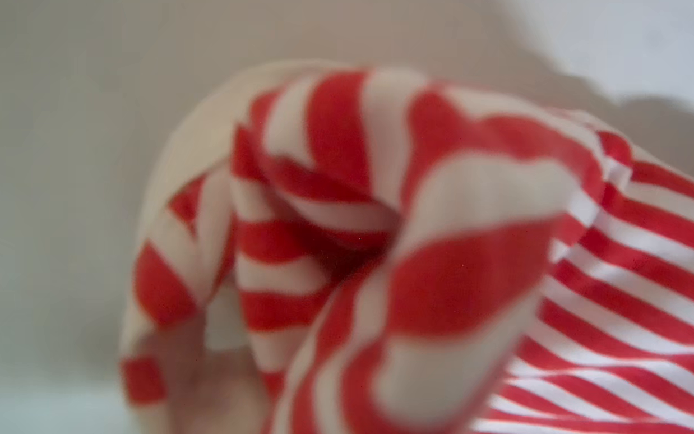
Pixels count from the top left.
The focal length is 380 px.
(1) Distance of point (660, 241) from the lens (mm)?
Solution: Roughly 74 millimeters
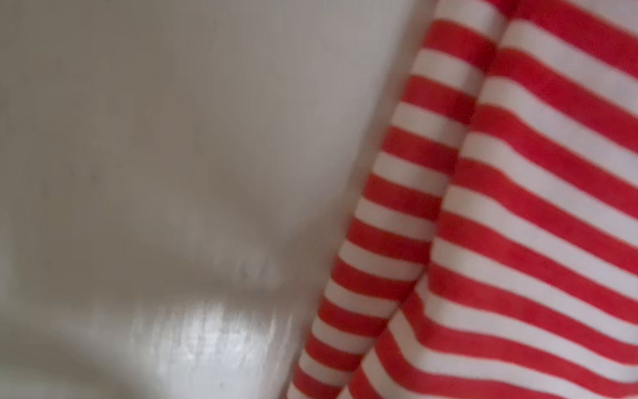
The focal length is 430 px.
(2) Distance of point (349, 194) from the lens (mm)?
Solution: Roughly 97 millimeters
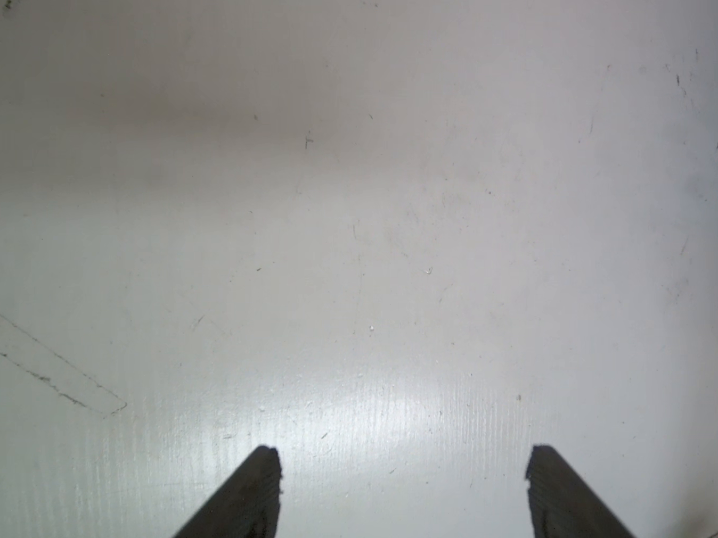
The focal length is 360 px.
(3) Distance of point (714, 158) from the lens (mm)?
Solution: Roughly 322 millimeters
